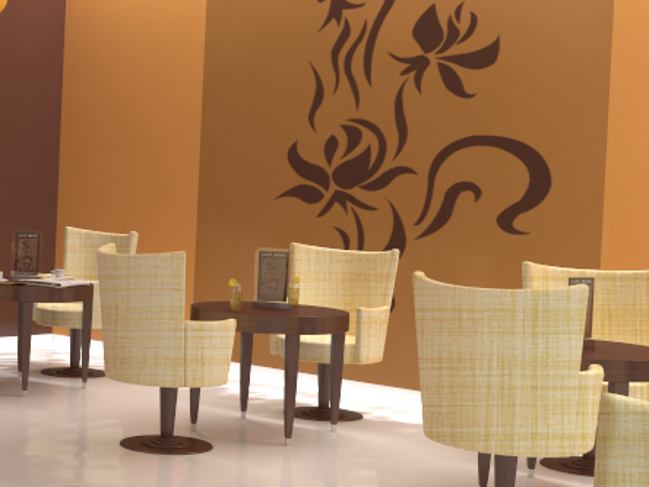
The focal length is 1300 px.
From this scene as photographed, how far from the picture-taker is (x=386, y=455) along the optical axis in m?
6.75

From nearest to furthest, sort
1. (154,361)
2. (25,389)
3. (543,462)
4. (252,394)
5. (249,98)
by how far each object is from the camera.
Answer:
(154,361), (543,462), (25,389), (252,394), (249,98)

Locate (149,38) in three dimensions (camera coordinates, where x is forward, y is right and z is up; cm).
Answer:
(980, -133, 156)

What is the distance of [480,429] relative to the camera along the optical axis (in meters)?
5.10

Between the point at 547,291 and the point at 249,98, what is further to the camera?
the point at 249,98

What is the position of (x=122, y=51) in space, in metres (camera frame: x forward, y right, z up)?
(9.97, -1.57, 1.49)

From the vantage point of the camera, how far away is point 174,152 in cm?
965

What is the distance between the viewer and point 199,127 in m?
9.50

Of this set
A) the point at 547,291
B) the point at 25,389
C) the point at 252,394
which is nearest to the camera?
the point at 547,291

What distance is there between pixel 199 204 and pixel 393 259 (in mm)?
2152

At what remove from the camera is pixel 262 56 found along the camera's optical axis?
9.17 metres

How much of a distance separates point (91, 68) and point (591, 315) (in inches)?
212

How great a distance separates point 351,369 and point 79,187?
2.91 m

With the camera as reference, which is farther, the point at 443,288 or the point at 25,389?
the point at 25,389

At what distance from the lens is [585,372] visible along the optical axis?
5.16m

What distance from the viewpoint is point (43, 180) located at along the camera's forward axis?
33.7 ft

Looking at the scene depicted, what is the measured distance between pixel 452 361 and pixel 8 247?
570 cm

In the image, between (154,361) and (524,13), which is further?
(524,13)

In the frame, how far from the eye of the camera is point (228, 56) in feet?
30.7

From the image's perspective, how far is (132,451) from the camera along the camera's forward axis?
6413 mm

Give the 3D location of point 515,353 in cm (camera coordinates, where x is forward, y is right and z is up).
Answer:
(504, 71, -41)

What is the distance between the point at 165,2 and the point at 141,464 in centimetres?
460

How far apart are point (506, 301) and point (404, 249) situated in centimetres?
349
